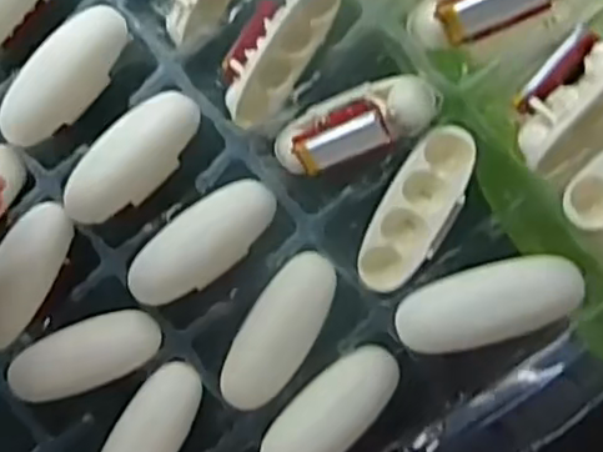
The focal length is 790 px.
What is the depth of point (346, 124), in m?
0.298
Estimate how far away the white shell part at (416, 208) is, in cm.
30.2
